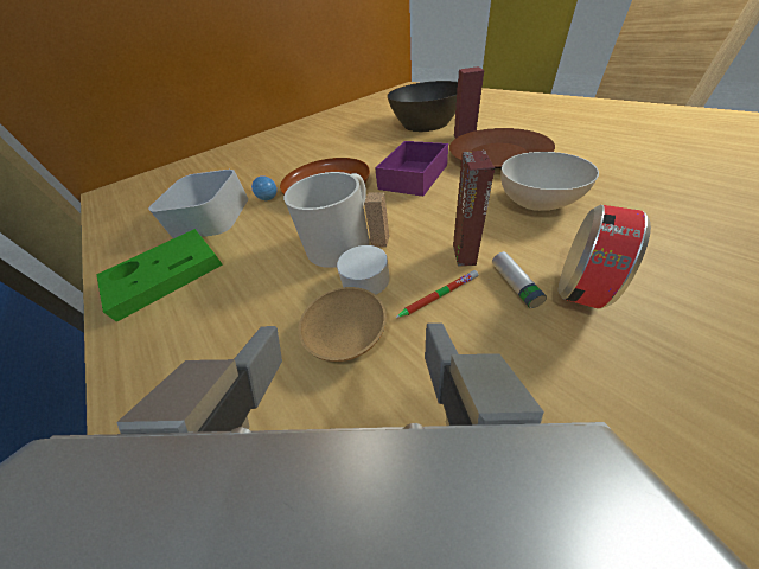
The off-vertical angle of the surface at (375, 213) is 1 degree.
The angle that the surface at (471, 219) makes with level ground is 90 degrees.
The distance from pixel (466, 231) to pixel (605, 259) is 11.3 cm.
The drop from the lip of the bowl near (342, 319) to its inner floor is 1.6 cm.
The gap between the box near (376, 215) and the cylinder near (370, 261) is 3.1 cm.
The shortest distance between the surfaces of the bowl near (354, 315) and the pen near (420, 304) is 1.5 cm.
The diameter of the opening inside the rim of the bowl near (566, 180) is 10.5 cm.
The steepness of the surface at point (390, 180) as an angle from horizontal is 90 degrees.
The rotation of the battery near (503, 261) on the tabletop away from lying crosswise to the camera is 76 degrees.
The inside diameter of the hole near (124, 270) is 3.5 cm.
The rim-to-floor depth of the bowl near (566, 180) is 4.1 cm.
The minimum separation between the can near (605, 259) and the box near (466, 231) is 8.0 cm.
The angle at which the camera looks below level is 46 degrees.
